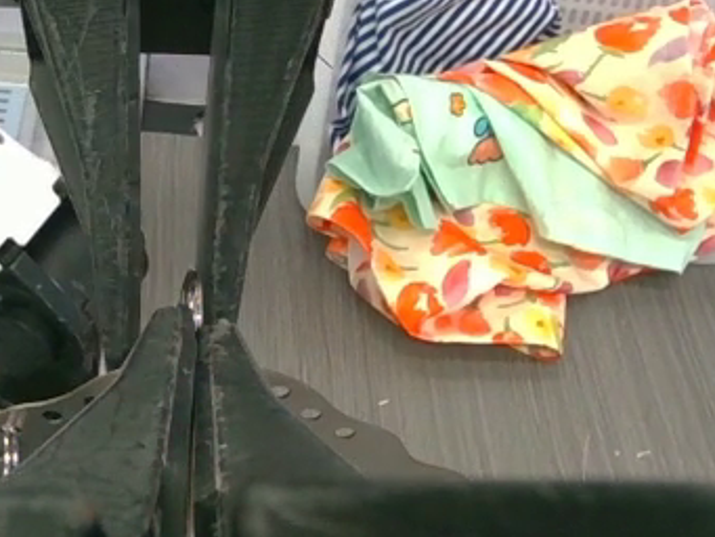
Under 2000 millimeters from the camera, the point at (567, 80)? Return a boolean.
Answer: true
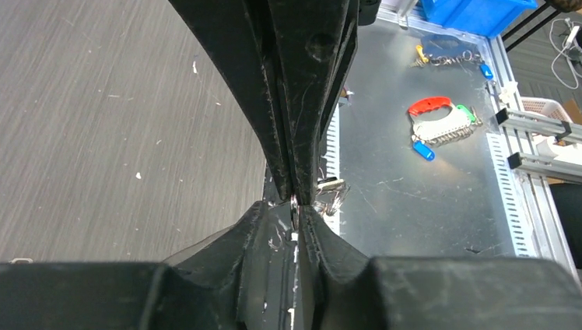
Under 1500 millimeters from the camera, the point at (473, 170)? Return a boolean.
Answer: true
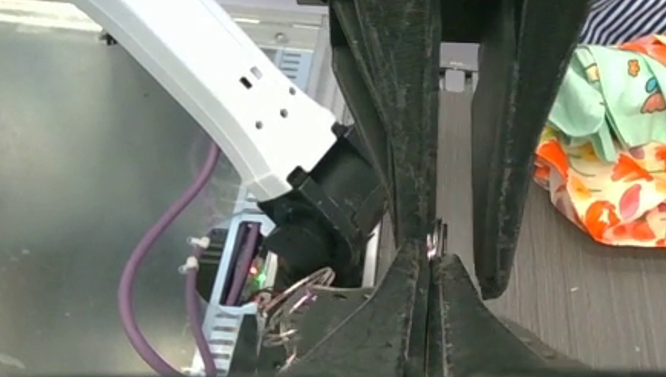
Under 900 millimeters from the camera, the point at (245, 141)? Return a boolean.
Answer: true
